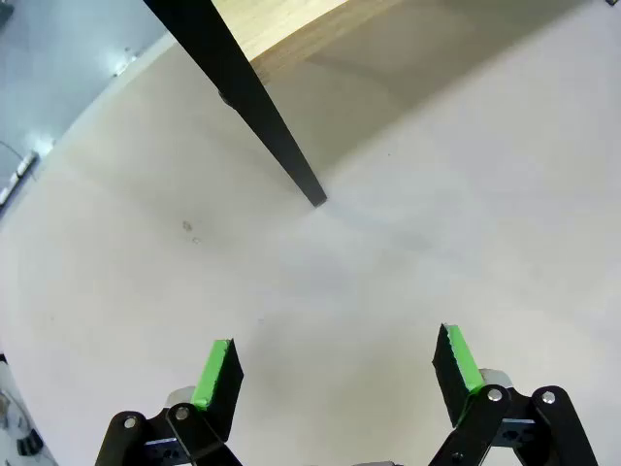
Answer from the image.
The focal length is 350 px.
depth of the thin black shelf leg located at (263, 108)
11.1 centimetres
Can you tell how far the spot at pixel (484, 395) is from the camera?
8.5 centimetres
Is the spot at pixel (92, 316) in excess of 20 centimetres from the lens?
Yes
